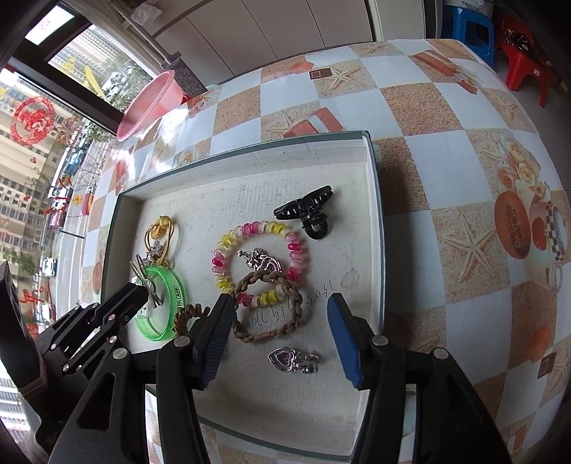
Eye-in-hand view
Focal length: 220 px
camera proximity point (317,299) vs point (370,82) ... point (317,299)
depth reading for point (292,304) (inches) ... 5.3
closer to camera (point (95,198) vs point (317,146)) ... point (317,146)
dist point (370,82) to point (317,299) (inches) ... 8.4
